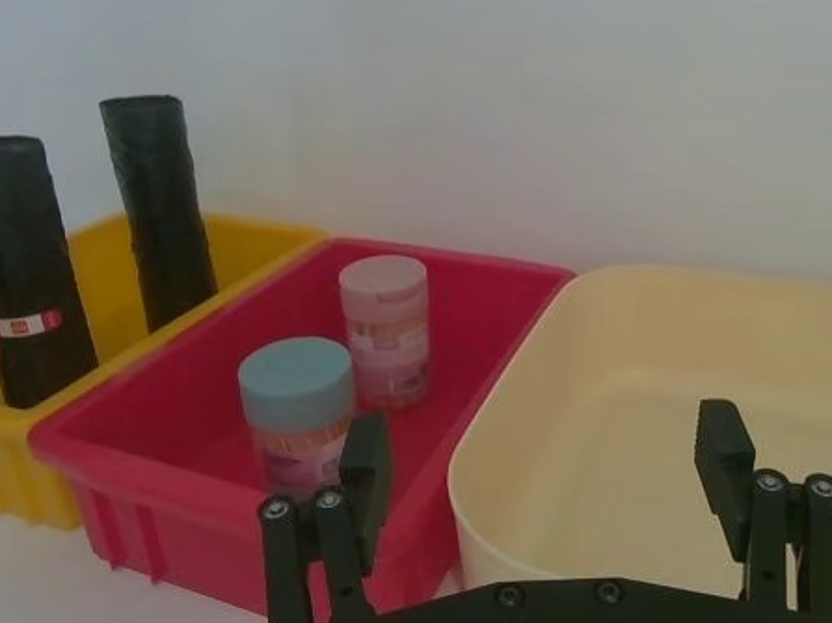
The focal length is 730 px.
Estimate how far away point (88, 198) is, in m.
0.644
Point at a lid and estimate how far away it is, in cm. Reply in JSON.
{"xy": [298, 380], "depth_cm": 31.1}
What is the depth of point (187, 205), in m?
0.457
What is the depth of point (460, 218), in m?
0.526
